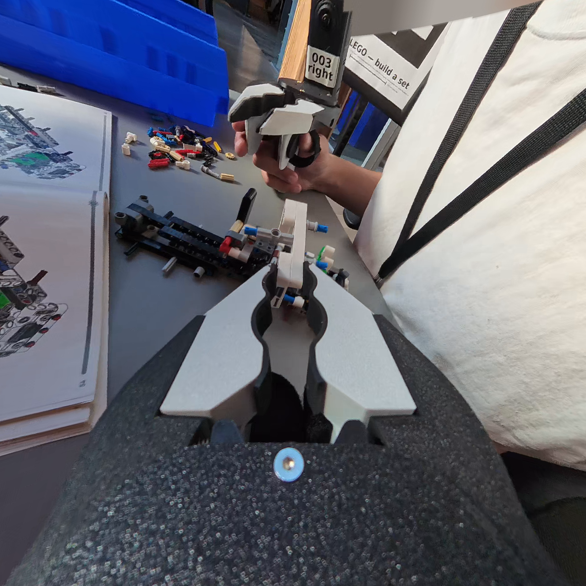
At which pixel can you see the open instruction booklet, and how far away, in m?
[46,285], 0.161 m

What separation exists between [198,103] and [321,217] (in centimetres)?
25.3

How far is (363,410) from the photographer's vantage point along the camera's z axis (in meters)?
0.064

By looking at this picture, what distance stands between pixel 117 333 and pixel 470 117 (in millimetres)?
327

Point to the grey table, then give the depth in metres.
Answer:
(164, 298), 0.195 metres

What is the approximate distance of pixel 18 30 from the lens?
27.8 centimetres

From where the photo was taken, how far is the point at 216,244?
22.7 cm

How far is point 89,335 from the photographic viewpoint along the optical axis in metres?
0.158

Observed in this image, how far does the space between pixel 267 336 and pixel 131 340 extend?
9.8cm

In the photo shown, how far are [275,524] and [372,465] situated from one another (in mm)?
21

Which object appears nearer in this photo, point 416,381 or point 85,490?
point 85,490

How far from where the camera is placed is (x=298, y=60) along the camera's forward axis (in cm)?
67.6

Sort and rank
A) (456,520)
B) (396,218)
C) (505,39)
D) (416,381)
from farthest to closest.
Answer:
1. (396,218)
2. (505,39)
3. (416,381)
4. (456,520)

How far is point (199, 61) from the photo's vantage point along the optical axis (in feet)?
1.085

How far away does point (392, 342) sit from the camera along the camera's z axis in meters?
0.084

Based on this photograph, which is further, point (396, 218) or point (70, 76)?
point (70, 76)

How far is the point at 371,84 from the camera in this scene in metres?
0.556

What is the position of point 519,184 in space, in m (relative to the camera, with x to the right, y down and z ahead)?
(0.168, -0.081, 0.183)

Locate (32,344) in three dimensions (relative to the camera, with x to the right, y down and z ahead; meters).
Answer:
(-0.152, 0.030, 0.144)
